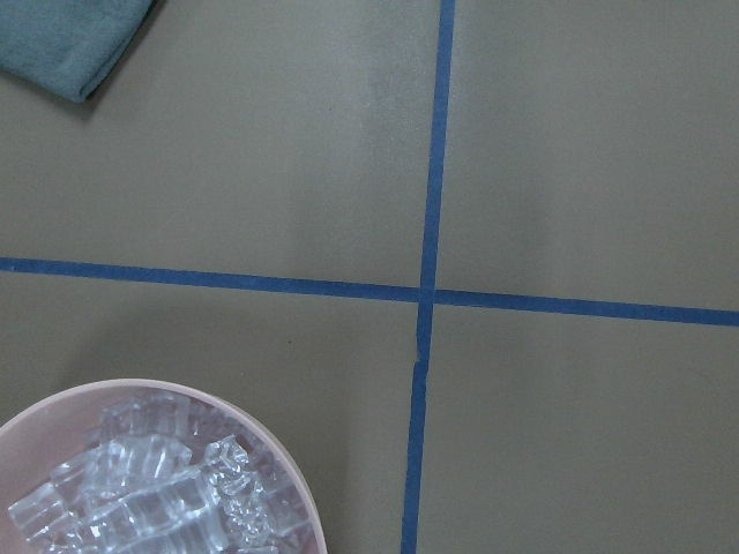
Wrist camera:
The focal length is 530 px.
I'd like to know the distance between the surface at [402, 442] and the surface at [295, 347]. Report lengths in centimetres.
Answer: Roughly 9.5 centimeters
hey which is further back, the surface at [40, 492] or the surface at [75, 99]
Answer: The surface at [75, 99]
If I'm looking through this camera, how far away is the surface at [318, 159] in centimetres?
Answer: Roughly 37.4 centimeters
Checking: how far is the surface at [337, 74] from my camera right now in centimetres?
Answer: Roughly 38.0 centimeters
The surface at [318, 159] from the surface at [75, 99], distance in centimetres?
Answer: Roughly 17.3 centimeters
